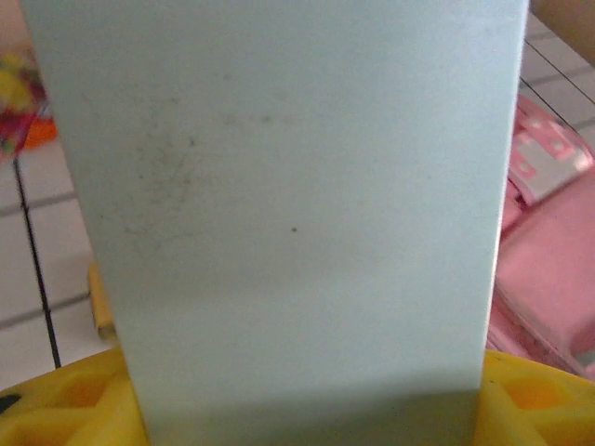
What's the distance from my viewpoint to the spot at (139, 144)? Use a full sentence.
=> The distance between the camera and the spot at (139, 144) comes out to 48 mm.
So how far away from us is the spot at (385, 422) in this picture? Use a full sentence.
=> From the viewpoint of this photo, the spot at (385, 422) is 61 mm away.
What's the camera depth reading for the spot at (275, 59)? Use a full sentence.
=> The distance from the camera to the spot at (275, 59) is 45 mm.
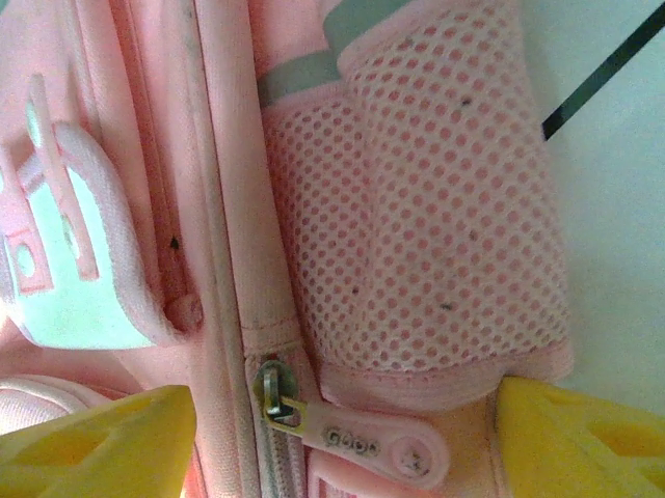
What's the distance from my viewpoint to the spot at (197, 166)? Use a full sentence.
=> The distance between the camera and the spot at (197, 166) comes out to 99 mm.
So how far away from us is the spot at (446, 180) in this picture? Use a full sentence.
=> From the viewpoint of this photo, the spot at (446, 180) is 88 mm away.
What's the camera depth reading for the spot at (217, 44)? Use a full sentence.
=> The distance from the camera to the spot at (217, 44) is 96 mm.
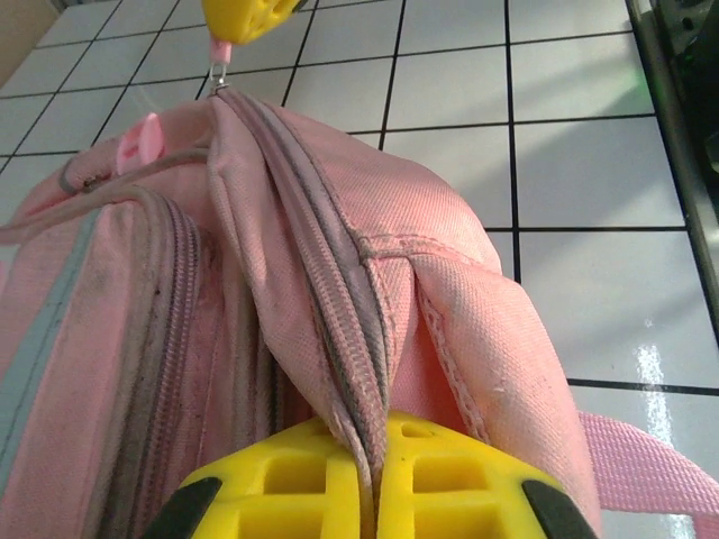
What's the distance from my viewpoint to the spot at (710, 218)? Use a full sentence.
=> The distance between the camera and the spot at (710, 218) comes out to 268 mm.
So how far away from us is the spot at (157, 482) in this picture? Use a full sentence.
=> From the viewpoint of this photo, the spot at (157, 482) is 97 mm away.
What's the camera depth reading for the spot at (282, 248)? Use a full sentence.
=> The distance from the camera to the spot at (282, 248) is 96 mm.
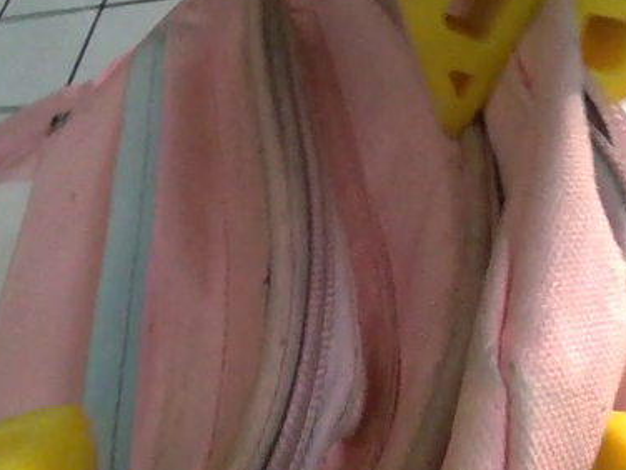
What's the distance from my viewpoint to the spot at (595, 465)? Use a full sentence.
=> The distance between the camera and the spot at (595, 465) comes out to 89 mm.
So how far away from us is the spot at (443, 164) in this picture? Use a full sentence.
=> From the viewpoint of this photo, the spot at (443, 164) is 127 mm away.
What's the camera depth reading for the spot at (463, 124)? Use a full sentence.
=> The distance from the camera to the spot at (463, 124) is 125 mm.
